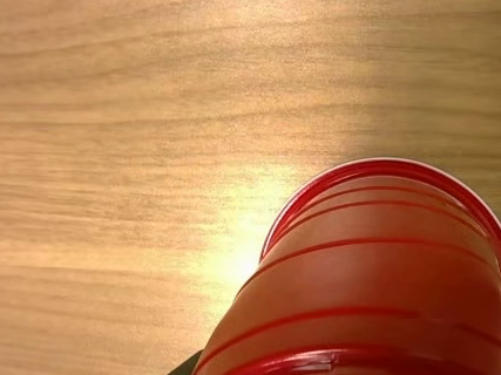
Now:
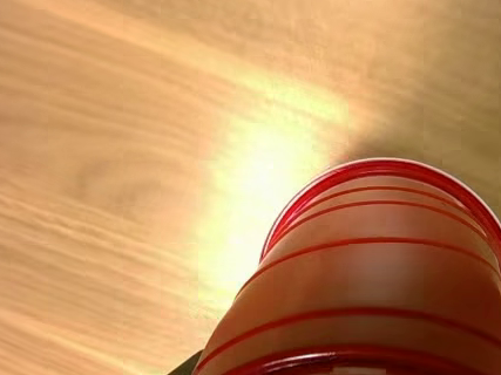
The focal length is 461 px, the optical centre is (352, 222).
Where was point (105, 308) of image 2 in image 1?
out of view
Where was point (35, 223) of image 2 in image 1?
out of view
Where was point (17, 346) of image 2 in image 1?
out of view
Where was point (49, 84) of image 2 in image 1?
out of view
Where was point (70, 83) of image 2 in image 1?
out of view
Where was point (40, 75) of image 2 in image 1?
out of view
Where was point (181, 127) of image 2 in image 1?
out of view
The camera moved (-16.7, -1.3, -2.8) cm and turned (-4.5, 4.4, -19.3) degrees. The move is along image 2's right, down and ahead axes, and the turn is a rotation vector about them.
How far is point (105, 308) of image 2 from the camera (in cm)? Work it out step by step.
Match in image 1: out of view, so can't triangulate
Depth ≈ 23.1 cm
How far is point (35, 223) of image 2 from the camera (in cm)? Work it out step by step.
Match in image 1: out of view, so can't triangulate
Depth ≈ 22.2 cm
